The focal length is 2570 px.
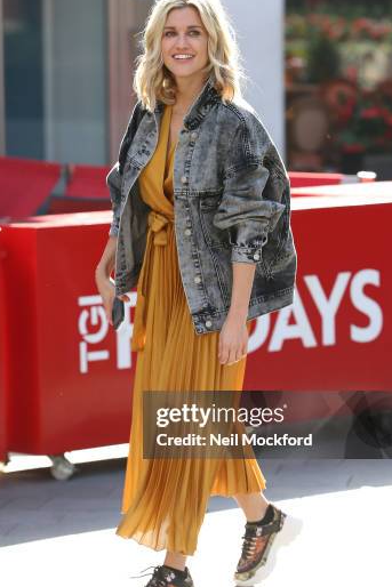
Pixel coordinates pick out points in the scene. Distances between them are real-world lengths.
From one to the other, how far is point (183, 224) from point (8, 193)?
8.80 metres

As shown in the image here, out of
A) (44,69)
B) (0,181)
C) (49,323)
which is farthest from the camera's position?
(44,69)

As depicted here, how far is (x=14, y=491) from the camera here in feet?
35.1

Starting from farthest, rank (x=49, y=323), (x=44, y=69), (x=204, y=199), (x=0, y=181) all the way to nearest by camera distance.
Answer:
(x=44, y=69), (x=0, y=181), (x=49, y=323), (x=204, y=199)

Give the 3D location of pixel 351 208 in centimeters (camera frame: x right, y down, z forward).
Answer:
(70, -39, 1167)

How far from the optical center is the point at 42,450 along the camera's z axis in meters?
10.8

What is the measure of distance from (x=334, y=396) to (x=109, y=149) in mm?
12030

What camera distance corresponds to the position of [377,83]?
26928 mm

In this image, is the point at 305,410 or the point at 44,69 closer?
the point at 305,410

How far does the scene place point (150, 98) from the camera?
785cm

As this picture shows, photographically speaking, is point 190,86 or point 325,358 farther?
point 325,358

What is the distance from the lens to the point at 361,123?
85.2 ft

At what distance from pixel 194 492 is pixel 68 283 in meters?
2.98

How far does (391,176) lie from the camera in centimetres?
2552

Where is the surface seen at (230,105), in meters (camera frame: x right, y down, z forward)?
(0.10, -0.56, 7.67)

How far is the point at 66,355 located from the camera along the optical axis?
10.8 meters

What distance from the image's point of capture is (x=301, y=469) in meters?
11.0

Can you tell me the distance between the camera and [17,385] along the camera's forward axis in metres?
10.8

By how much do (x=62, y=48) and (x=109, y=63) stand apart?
533 millimetres

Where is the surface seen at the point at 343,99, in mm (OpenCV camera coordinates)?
(1505, -1977, 26296)

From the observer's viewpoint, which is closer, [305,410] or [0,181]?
[305,410]

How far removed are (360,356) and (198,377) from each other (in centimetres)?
407

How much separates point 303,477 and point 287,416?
1055 mm
